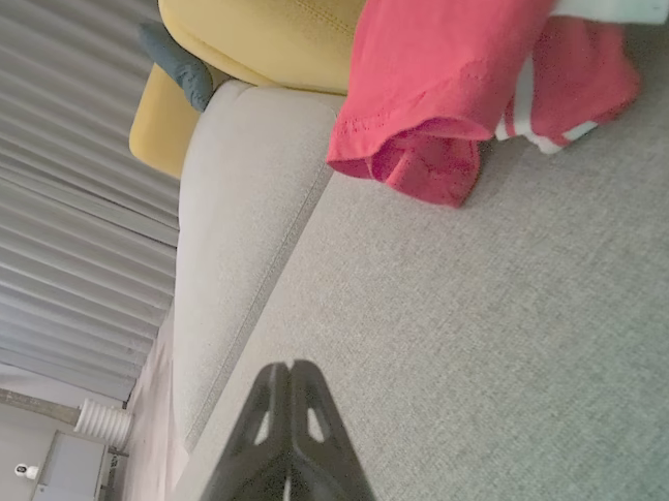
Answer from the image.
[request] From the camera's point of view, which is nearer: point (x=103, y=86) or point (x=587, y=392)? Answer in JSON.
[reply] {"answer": "point (x=587, y=392)"}
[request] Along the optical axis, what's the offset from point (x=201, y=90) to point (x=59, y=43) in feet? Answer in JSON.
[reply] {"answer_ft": 3.2}
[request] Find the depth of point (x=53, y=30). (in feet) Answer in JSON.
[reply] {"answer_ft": 10.8}
